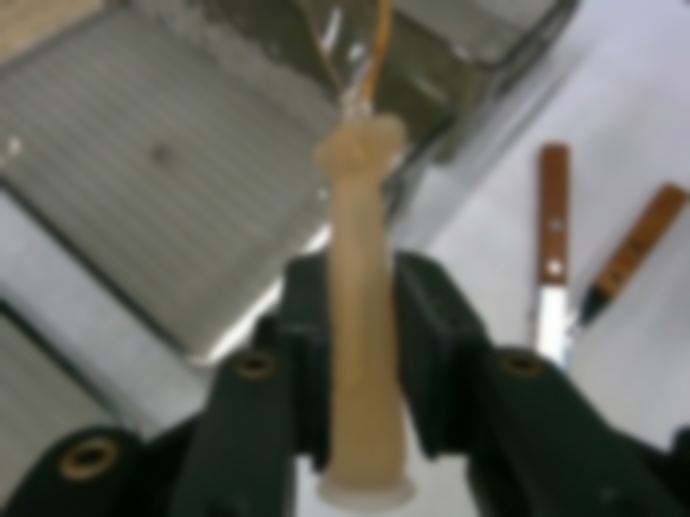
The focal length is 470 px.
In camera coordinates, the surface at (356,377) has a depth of 8.9 centimeters.
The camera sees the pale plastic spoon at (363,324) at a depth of 8.7 centimeters.
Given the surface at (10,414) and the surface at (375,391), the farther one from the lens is the surface at (10,414).
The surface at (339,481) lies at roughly 8.7 centimeters from the camera.
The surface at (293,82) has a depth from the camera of 27.1 centimeters.
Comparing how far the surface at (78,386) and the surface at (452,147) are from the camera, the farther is the surface at (452,147).
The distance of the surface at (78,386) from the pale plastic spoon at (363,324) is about 17.9 centimeters.
